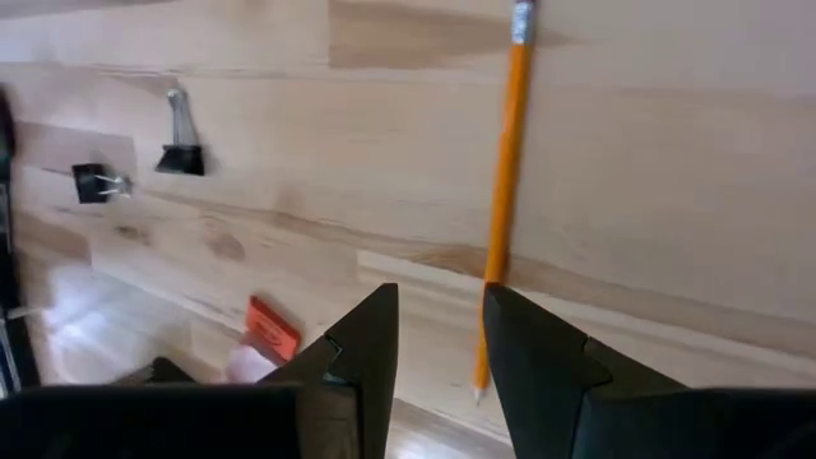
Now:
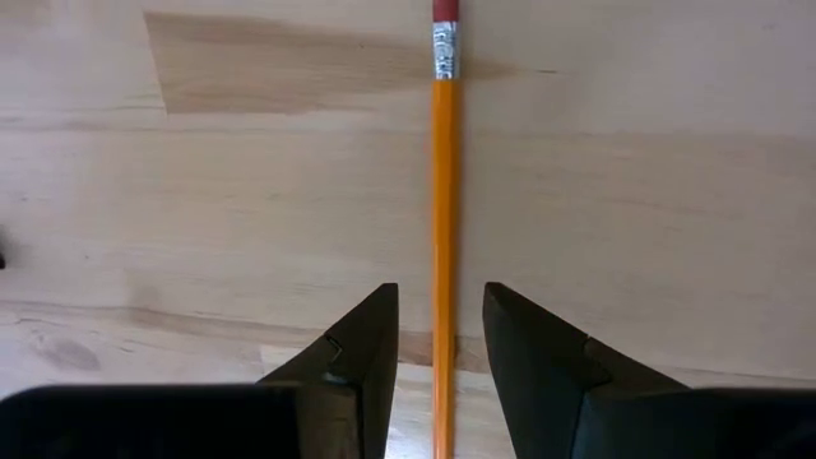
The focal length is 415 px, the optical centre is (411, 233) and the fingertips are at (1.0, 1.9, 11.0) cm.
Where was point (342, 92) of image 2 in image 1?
[450, 54]
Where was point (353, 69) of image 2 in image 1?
[460, 37]
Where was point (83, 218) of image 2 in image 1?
[258, 141]
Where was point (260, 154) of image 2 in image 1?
[387, 99]
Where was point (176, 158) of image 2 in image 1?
[329, 100]
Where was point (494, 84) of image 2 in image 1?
[559, 51]
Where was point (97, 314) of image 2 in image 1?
[252, 215]
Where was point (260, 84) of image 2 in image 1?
[396, 48]
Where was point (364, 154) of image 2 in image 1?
[459, 103]
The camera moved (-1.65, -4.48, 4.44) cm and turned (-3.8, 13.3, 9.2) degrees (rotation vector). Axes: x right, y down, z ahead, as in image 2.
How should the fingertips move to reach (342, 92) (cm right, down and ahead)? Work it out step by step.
Same point in image 1: (450, 54)
Lens distortion: small
Corrected for the turn = (450, 54) rotated by (3.8, -13.3, -9.2) degrees = (320, 21)
Shift in y = 21 - 92 = -71 px
Pixels from centre = 21 - 233 = -212 px
Depth = (focal length × move down - pixels from centre × move ahead) / shift = (415 × (-4.48) - (-212) × 4.44) / (-71) = (-1859.2 - (-941.28)) / (-71) = -917.92 / (-71) = 12.9 cm
Right of the camera = (x - centre x) × depth / focal length = (342 - 411) × 12.9 / 415 = -2.1 cm
Down from the camera = (y - centre y) × depth / focal length = (92 - 233) × 12.9 / 415 = -4.4 cm
Offset = (right, down, depth) - fingertips = (-2.1, -4.4, 12.9) - (1.0, 1.9, 11.0) = (-3.1, -6.3, 1.9) cm
Between the fingers? no
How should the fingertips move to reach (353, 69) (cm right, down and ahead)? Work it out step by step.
Same point in image 1: (460, 37)
Lens distortion: small
Corrected for the turn = (460, 37) rotated by (3.8, -13.3, -9.2) degrees = (328, 3)
Shift in y = 3 - 69 = -66 px
Pixels from centre = 3 - 233 = -230 px
Depth = (focal length × move down - pixels from centre × move ahead) / shift = (415 × (-4.48) - (-230) × 4.44) / (-66) = (-1859.2 - (-1021.2)) / (-66) = -838 / (-66) = 12.7 cm
Right of the camera = (x - centre x) × depth / focal length = (353 - 411) × 12.7 / 415 = -1.8 cm
Down from the camera = (y - centre y) × depth / focal length = (69 - 233) × 12.7 / 415 = -5.0 cm
Offset = (right, down, depth) - fingertips = (-1.8, -5.0, 12.7) - (1.0, 1.9, 11.0) = (-2.8, -6.9, 1.7) cm
Between the fingers? no
